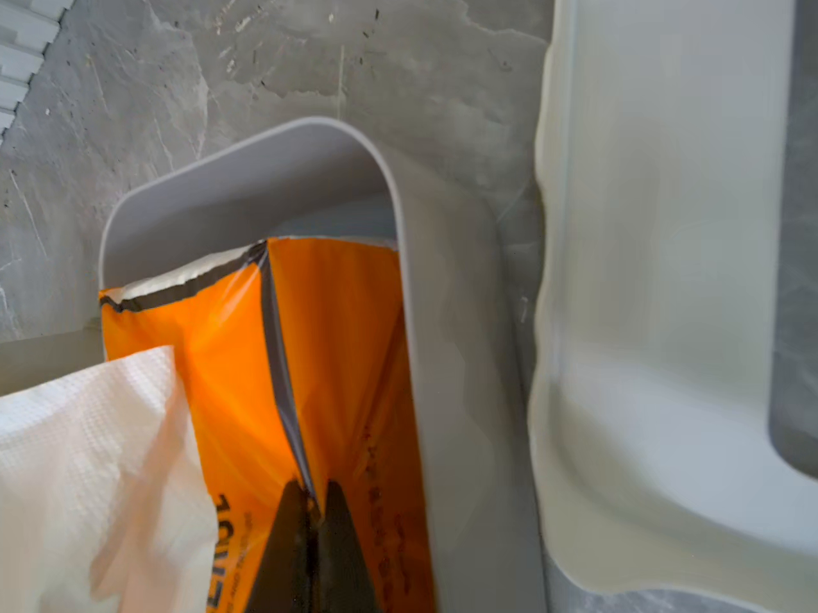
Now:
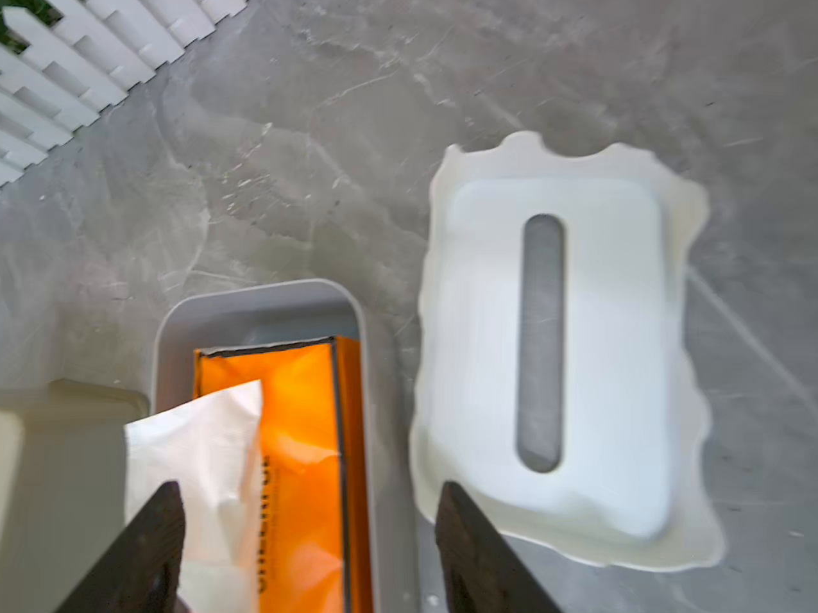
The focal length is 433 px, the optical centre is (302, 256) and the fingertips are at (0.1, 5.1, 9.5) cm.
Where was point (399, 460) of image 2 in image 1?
[512, 450]
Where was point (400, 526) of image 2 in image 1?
[519, 575]
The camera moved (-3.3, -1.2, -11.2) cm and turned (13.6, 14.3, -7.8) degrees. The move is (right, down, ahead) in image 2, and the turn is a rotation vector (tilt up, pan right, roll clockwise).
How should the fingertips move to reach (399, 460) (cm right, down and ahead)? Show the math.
Match in image 1: (512, 450)
Lens distortion: small
Corrected for the turn = (512, 450) rotated by (-13.6, -14.3, 7.8) degrees = (375, 590)
Disparity in y = 590 - 460 = 130 px
Pixels from centre = 590 - 256 = 334 px
Depth = (focal length · move down - pixels from centre · move ahead) / disparity = (433 · (-1.2) - 334 · (-11.2)) / 130 = (-519.6 - (-3740.8)) / 130 = 3221.2 / 130 = 24.8 cm
Right of the camera ≈ 5.5 cm
Down from the camera ≈ 10.9 cm
Offset = (right, down, depth) - fingertips = (5.5, 10.9, 24.8) - (0.1, 5.1, 9.5) = (5.4, 5.8, 15.3) cm
If I closed now, would that point be between the fingertips? no
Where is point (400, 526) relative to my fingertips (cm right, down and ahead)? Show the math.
Match in image 1: (519, 575)
Lens distortion: small
Corrected for the turn = (519, 575) rotated by (-13.6, -14.3, 7.8) degrees = (374, 755)
Disparity in y = 755 - 526 = 229 px
Pixels from centre = 755 - 256 = 499 px
Depth = (focal length · move down - pixels from centre · move ahead) / disparity = (433 · (-1.2) - 499 · (-11.2)) / 229 = (-519.6 - (-5588.8)) / 229 = 5069.2 / 229 = 22.1 cm
Right of the camera ≈ 4.9 cm
Down from the camera ≈ 12.9 cm
Offset = (right, down, depth) - fingertips = (4.9, 12.9, 22.1) - (0.1, 5.1, 9.5) = (4.8, 7.8, 12.6) cm
If I closed now, would that point be between the fingertips? no
